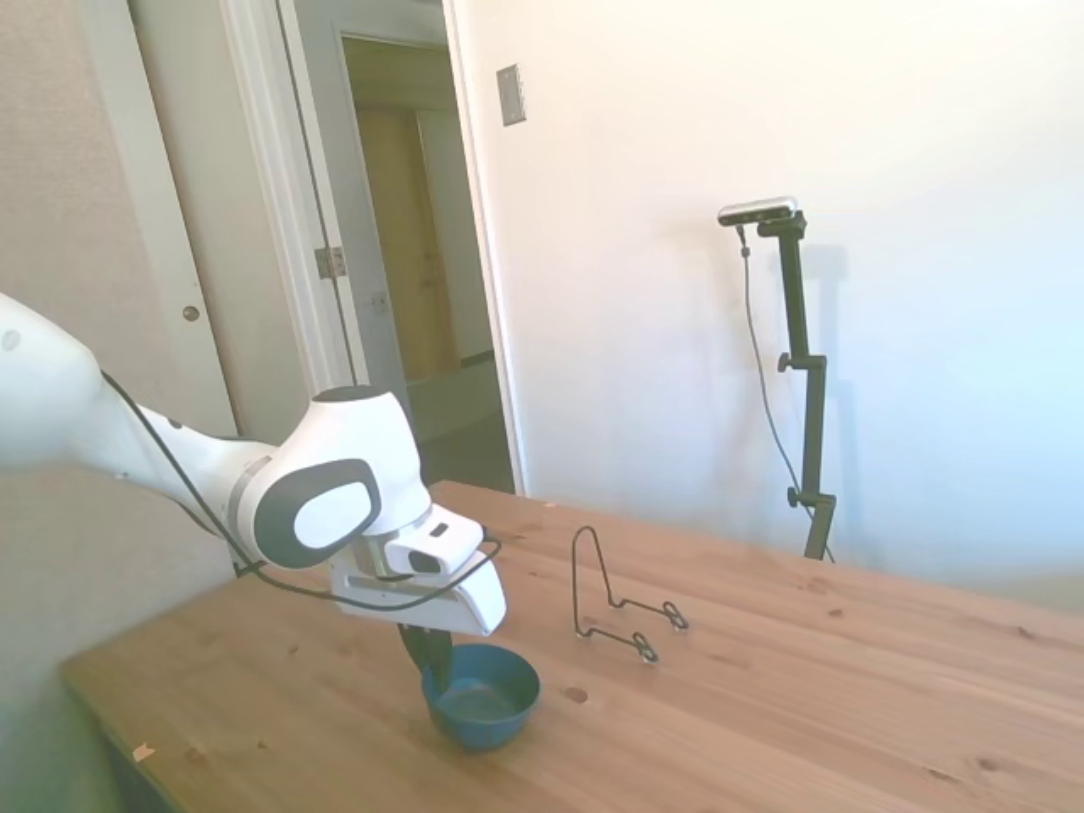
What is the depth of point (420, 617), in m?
0.670
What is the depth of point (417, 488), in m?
0.636
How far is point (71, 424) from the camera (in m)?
0.427
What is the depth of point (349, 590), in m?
0.705
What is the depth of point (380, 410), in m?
0.596
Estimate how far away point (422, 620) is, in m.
0.671
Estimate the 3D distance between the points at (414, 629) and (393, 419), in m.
0.238
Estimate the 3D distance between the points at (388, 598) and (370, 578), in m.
0.029
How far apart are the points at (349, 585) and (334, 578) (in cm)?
2.0
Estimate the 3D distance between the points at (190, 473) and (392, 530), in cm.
18.3
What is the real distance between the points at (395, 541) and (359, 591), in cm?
11.8
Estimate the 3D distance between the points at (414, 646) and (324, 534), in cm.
22.1
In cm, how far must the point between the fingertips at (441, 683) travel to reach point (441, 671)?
3.3
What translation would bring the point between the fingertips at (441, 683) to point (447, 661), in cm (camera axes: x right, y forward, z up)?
0.9, -1.3, 2.9
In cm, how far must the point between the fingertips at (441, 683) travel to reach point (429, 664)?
3.7
